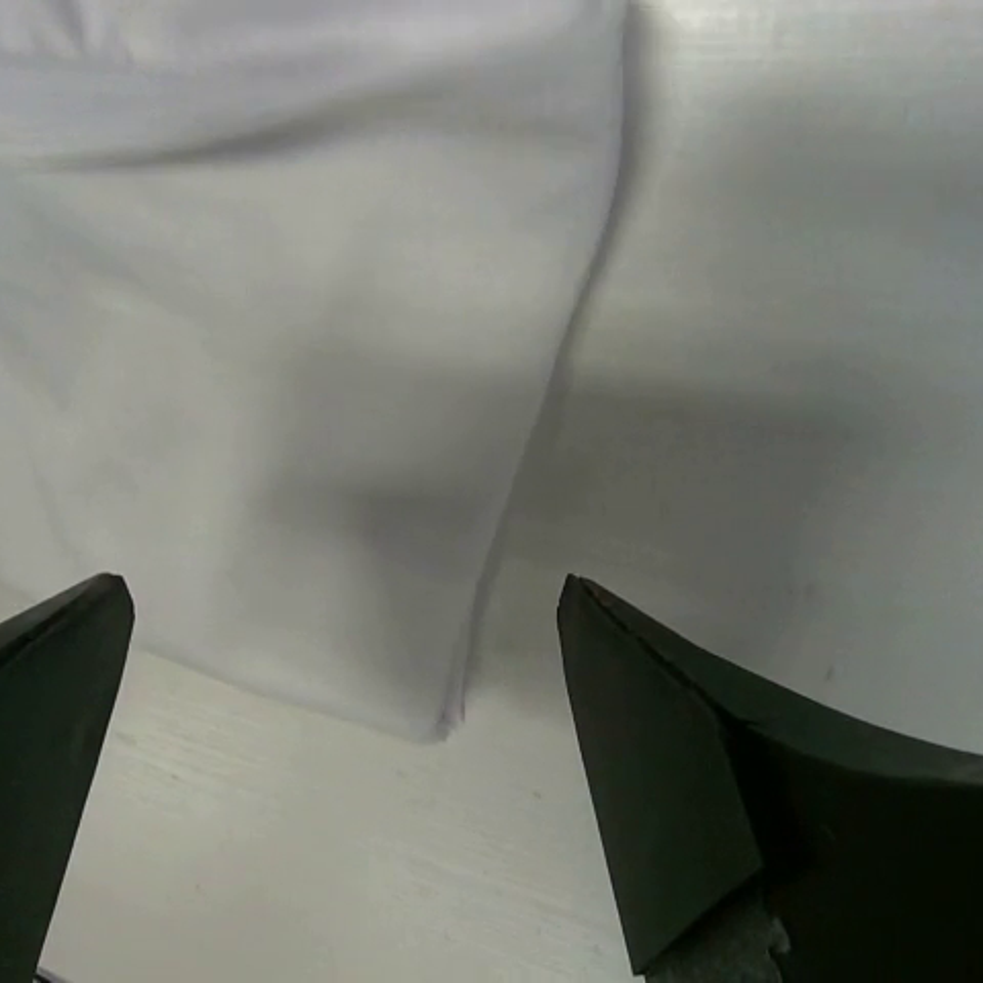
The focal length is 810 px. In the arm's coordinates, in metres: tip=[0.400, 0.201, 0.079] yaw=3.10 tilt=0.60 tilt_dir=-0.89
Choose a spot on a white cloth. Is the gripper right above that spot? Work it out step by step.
White cloth: pixel (205, 285)
Where the gripper would land: (455, 473)
Gap right in the image ≈ -0.069 m
Gap up in the image ≈ 0.041 m
Image right, in the arm's axes = (cos(yaw), sin(yaw)) = (cos(3.10), sin(3.10)) = (-0.999, 0.042)
Image up, in the arm's axes = (-sin(yaw), cos(yaw)) = (-0.042, -0.999)
Move = gap right × image right + gap up × image up = -0.069 × (-0.999, 0.042) + 0.041 × (-0.042, -0.999) = (0.067, -0.044) m
Goal = tip + move = (0.400, 0.201) + (0.067, -0.044) = (0.467, 0.157) m
Length of the move = √(0.067² + (-0.044)²) = 0.080 m
Lined up (within 0.02 m)? 0.080 ≥ 0.02, so no
